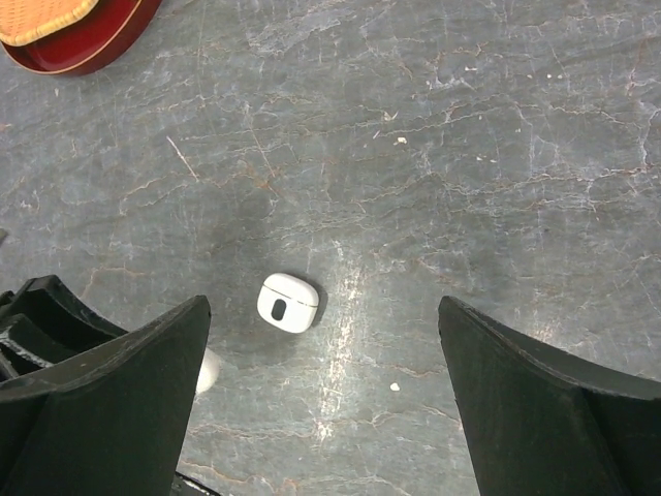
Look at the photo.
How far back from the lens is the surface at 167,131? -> It's about 0.434 m away.
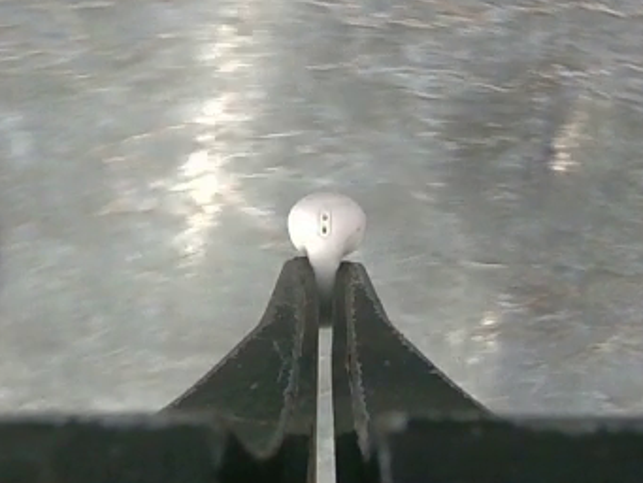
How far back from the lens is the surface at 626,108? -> It's about 0.186 m away.
